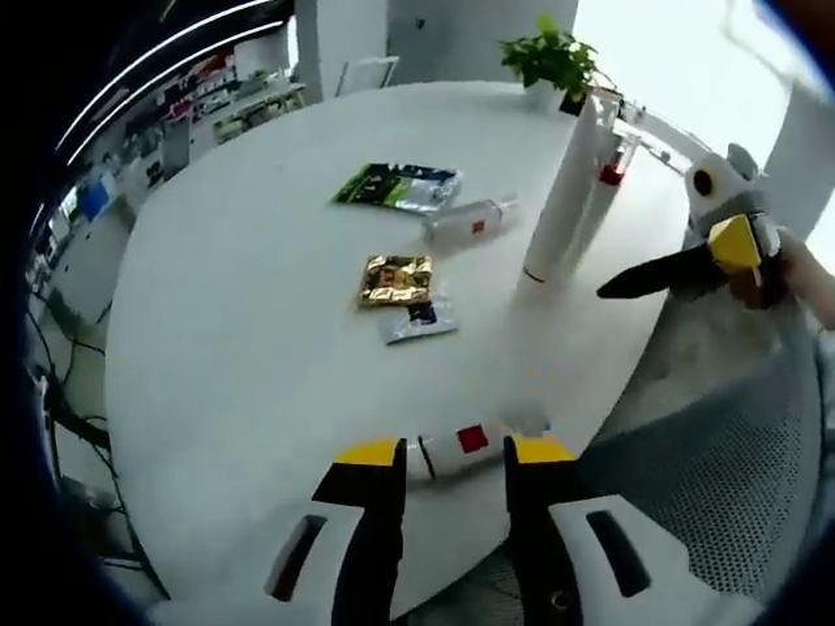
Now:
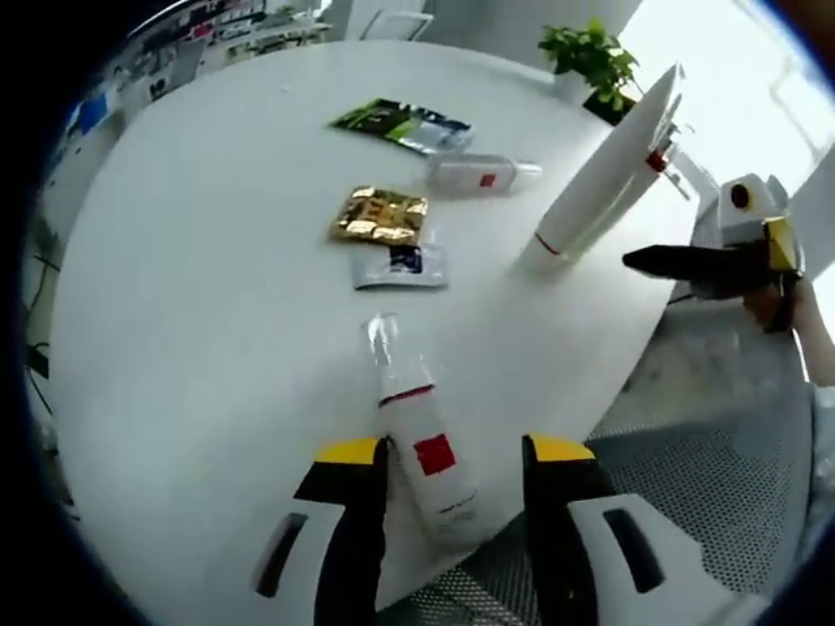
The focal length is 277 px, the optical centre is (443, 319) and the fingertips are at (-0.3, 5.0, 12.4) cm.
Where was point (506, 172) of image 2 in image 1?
[493, 214]
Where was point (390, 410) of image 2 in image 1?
[425, 441]
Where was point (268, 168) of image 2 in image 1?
[288, 252]
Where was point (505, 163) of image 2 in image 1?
[490, 206]
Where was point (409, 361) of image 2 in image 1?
[437, 398]
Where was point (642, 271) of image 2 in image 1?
[617, 298]
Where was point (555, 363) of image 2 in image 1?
[559, 376]
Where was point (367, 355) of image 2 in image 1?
[403, 399]
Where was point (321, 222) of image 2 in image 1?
[346, 295]
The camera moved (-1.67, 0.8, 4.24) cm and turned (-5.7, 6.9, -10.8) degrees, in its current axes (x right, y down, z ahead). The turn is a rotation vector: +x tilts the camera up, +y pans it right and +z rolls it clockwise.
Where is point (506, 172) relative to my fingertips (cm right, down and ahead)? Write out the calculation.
In image 1: (493, 214)
Lens distortion: too large to triangulate
Depth ≈ 22.7 cm
Right of the camera ≈ 5.9 cm
Down from the camera ≈ -13.7 cm
Offset = (right, down, depth) - fingertips = (5.9, -13.7, 22.7) - (-0.3, 5.0, 12.4) = (6.2, -18.7, 10.3) cm
Between the fingers? no
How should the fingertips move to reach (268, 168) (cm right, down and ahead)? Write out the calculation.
In image 1: (288, 252)
Lens distortion: too large to triangulate
Depth ≈ 18.9 cm
Right of the camera ≈ -16.3 cm
Down from the camera ≈ -14.0 cm
Offset = (right, down, depth) - fingertips = (-16.3, -14.0, 18.9) - (-0.3, 5.0, 12.4) = (-16.0, -19.0, 6.5) cm
Between the fingers? no
